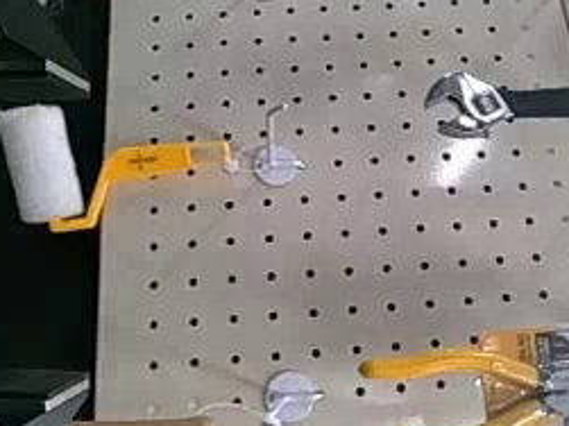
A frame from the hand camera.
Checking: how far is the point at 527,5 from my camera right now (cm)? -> 43.0 cm
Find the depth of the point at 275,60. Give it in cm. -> 41.9 cm
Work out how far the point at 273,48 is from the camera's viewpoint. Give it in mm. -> 423 mm
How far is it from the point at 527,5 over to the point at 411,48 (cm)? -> 11.6 cm
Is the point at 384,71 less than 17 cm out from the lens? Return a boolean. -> false
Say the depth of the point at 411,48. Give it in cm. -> 41.9 cm
